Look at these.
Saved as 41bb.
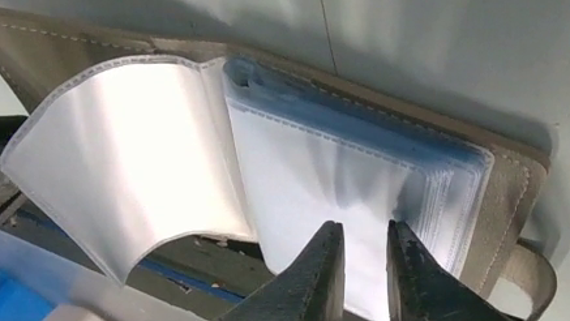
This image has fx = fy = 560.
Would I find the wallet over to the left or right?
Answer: left
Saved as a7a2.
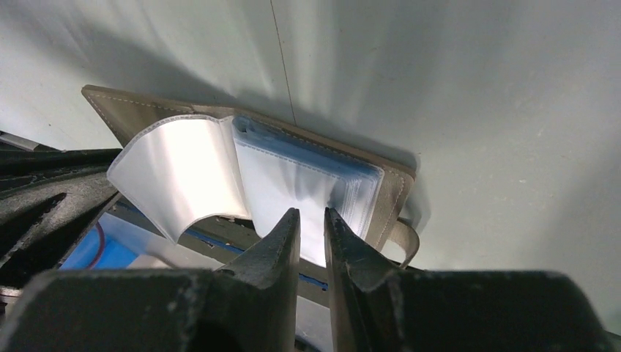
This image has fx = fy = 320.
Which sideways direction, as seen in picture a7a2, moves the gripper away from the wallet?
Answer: right
